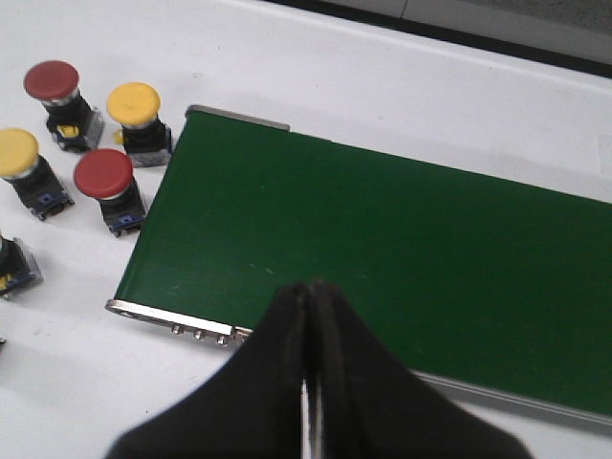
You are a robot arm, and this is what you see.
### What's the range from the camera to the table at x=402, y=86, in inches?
18.4 in.

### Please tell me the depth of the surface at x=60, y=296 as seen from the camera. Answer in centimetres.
35.4 cm.

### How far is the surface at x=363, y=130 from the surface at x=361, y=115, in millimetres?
17 mm.

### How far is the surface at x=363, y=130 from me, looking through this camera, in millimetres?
440 mm.

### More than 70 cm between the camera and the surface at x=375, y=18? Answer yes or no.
No.

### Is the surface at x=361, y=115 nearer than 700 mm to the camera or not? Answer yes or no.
Yes.

